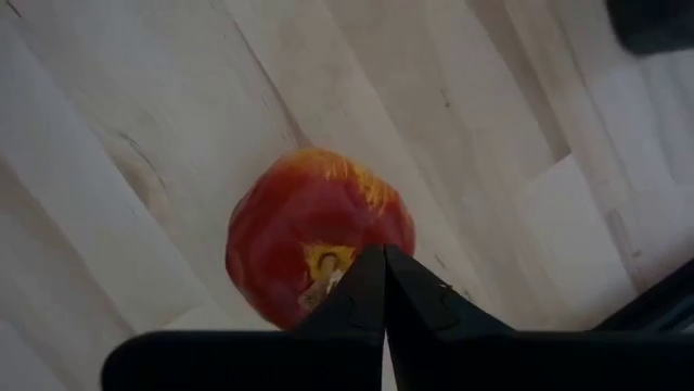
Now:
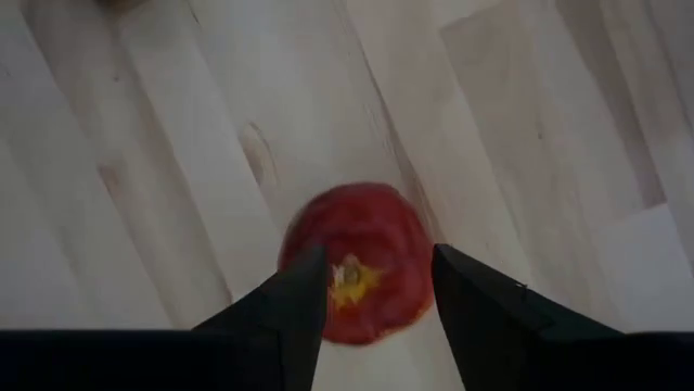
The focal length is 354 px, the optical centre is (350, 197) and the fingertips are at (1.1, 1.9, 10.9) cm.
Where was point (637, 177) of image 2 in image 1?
[543, 132]
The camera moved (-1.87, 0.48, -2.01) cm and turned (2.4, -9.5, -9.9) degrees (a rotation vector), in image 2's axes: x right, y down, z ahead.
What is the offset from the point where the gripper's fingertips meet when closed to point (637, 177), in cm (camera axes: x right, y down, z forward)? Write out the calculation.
Match in image 1: (543, 132)
Lens distortion: small
With the camera's turn undone = (543, 132) rotated by (-2.4, 9.5, 9.9) degrees = (634, 184)
Parallax in y = 184 − 177 = 7 px, too small to triangulate
Depth ≈ 21.5 cm
Right of the camera ≈ 17.6 cm
Down from the camera ≈ -1.3 cm
From the fingertips = (right, down, depth) − fingertips = (17.6, -1.3, 21.5) − (1.1, 1.9, 10.9) = (16.5, -3.2, 10.6) cm
Between the fingers? no
